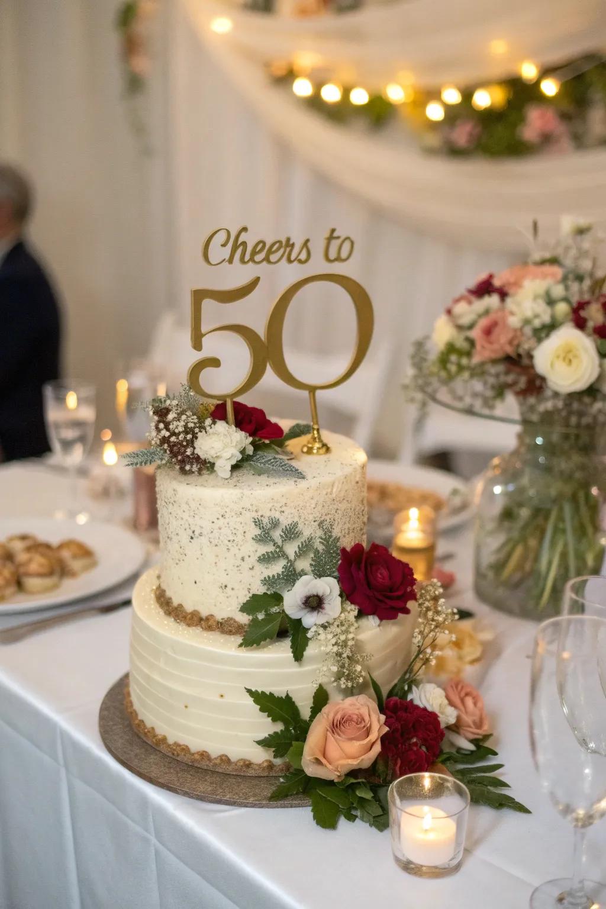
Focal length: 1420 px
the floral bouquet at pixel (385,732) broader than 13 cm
yes
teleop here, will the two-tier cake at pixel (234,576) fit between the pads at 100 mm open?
no
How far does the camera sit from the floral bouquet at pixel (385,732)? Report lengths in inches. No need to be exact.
41 in
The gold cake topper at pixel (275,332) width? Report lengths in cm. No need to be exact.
15 cm
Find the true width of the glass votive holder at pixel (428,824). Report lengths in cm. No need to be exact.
5 cm
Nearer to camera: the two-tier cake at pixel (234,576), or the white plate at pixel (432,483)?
the two-tier cake
